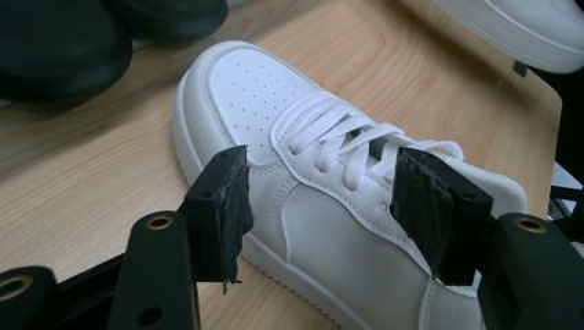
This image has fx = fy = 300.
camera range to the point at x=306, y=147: 0.147m
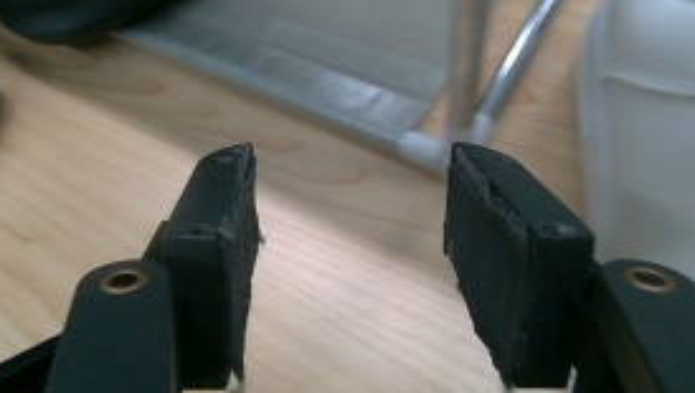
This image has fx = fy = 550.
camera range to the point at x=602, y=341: 0.072m
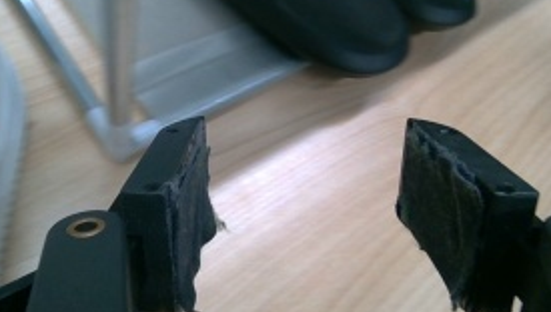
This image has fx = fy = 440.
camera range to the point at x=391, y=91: 0.294m
